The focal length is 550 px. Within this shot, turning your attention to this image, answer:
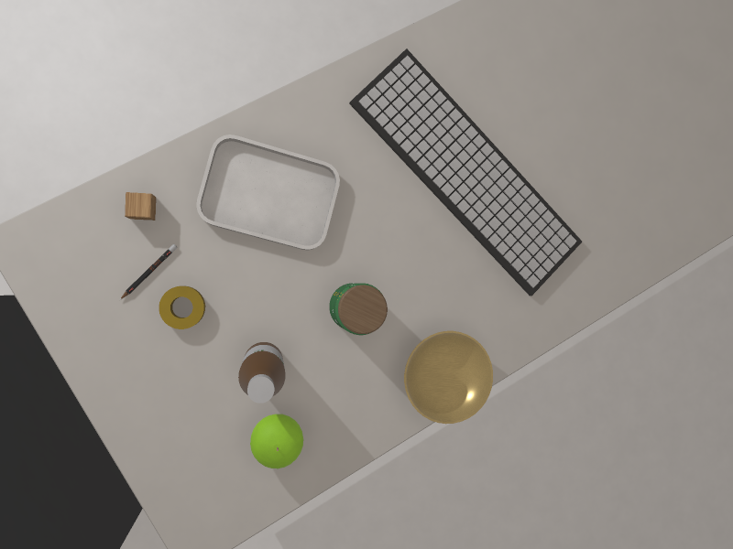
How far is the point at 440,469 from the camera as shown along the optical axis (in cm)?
158.6

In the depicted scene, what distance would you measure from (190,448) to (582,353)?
4.097ft

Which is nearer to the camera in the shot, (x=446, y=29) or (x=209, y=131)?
(x=209, y=131)

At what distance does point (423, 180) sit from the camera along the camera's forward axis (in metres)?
0.89

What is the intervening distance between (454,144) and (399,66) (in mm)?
151

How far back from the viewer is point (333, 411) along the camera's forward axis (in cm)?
86.5

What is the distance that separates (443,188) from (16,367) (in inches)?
37.65

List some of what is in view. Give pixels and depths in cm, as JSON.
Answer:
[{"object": "bowl", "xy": [448, 377], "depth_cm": 89.4}, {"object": "bottle", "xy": [262, 371], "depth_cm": 65.3}, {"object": "tray", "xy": [268, 192], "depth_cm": 85.0}, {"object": "block", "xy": [140, 206], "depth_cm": 78.7}]

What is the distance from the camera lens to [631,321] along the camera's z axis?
1.70 m

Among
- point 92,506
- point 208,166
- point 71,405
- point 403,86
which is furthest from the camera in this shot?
point 71,405

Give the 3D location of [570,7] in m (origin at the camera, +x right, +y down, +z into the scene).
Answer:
(0.352, -0.461, 0.946)

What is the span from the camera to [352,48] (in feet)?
5.12

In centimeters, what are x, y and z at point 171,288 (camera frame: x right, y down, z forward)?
(-28.7, 2.1, 80.7)

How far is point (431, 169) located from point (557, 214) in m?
0.23

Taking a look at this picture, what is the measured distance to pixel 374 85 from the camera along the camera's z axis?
0.87 m

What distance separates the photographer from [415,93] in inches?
34.59

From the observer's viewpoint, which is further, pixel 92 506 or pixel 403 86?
pixel 92 506

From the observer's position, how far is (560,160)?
3.079 feet
